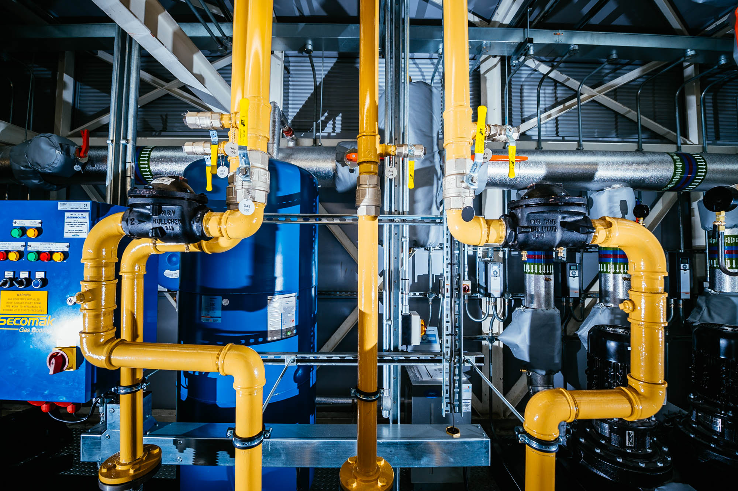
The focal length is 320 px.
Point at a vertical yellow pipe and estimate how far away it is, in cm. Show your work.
Location: (367, 340)
Opposite edges: (367, 216), (367, 475)
Size in the image = 475 − 216 = 259 px
Physical size ≈ 71.0 cm
Depth = focal length × physical size / size in the image = 320 × 71.0 / 259 = 87.7 cm
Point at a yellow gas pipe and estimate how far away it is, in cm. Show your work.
Location: (160, 352)
Opposite edges: (111, 215), (237, 487)
Size in the image = √((237 − 111)² + (487 − 215)²) = 300 px
Physical size ≈ 79.5 cm
Depth = focal length × physical size / size in the image = 320 × 79.5 / 300 = 84.8 cm
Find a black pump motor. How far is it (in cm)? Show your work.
Location: (617, 436)
Opposite edges: (597, 325), (632, 484)
Size in the image = √((632 − 597)² + (484 − 325)²) = 163 px
Physical size ≈ 63.1 cm
Depth = focal length × physical size / size in the image = 320 × 63.1 / 163 = 123.9 cm
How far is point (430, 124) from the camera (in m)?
1.245
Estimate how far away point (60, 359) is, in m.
0.920
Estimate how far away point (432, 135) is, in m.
1.246
